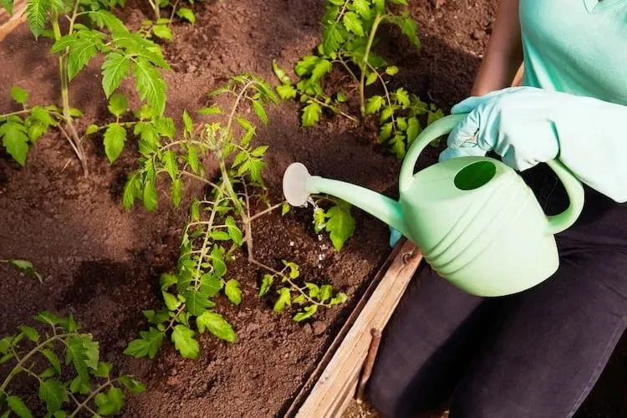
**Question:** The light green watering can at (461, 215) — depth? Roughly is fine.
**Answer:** 113 centimeters

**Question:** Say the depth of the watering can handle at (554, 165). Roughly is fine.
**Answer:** 113 centimeters

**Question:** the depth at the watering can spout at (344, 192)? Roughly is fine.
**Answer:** 123 centimeters

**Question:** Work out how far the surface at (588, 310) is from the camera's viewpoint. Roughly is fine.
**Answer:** 137 centimeters

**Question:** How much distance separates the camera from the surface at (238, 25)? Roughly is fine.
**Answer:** 181 centimeters

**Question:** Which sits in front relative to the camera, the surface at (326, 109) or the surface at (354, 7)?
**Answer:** the surface at (354, 7)

